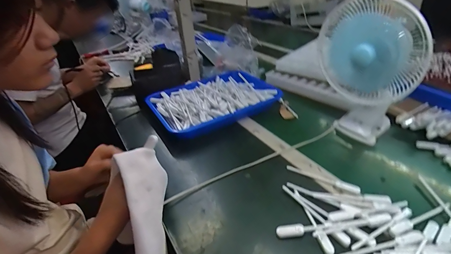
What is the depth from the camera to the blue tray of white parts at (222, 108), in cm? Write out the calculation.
Edges: (161, 123), (278, 89)
Physical size across the view ~ 37.9 cm
Apparent size = sqrt((278 - 161)**2 + (123 - 89)**2) = 122 px
Focal length ~ 260 px
Depth = focal length * physical size / apparent size = 260 * 37.9 / 122 = 80.8 cm
